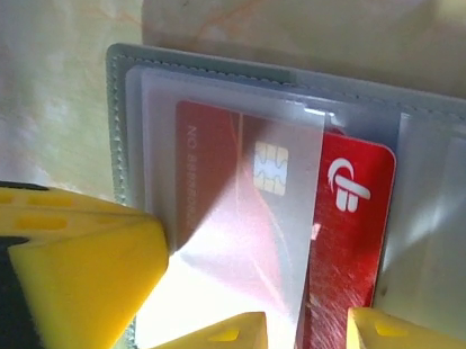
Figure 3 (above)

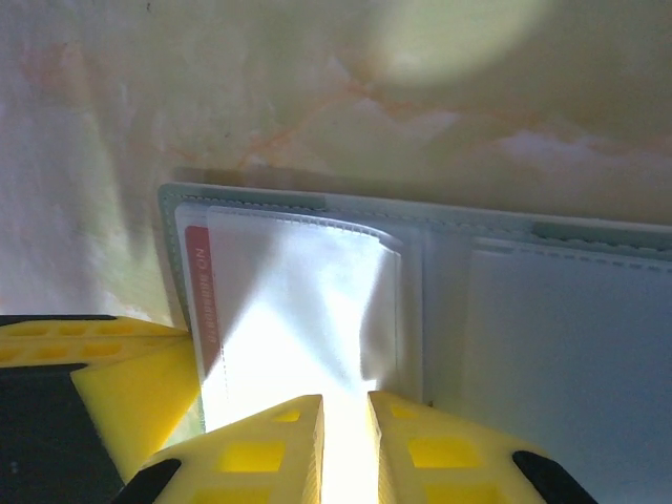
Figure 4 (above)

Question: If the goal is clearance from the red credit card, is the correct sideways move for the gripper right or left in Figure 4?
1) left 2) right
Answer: 2

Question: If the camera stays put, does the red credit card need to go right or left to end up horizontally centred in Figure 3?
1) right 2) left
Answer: 2

